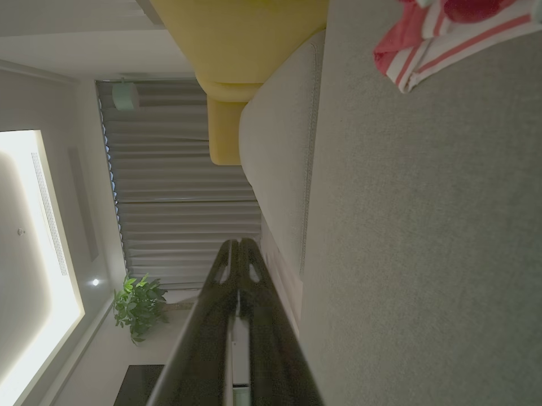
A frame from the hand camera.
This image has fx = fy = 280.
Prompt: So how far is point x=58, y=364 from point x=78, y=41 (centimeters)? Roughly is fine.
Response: Around 308 centimeters.

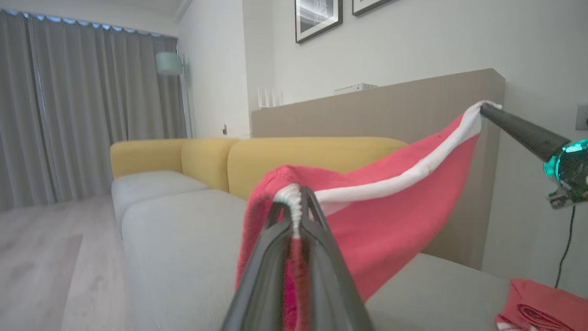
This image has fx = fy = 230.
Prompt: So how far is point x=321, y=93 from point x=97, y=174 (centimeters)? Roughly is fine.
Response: Around 292 centimeters.

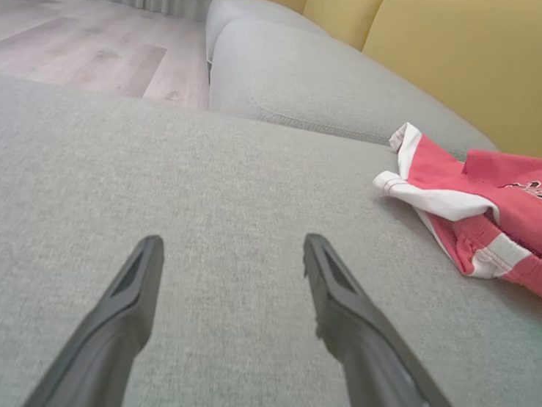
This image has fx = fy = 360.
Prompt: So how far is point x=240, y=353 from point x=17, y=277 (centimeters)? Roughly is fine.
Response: Around 11 centimeters.

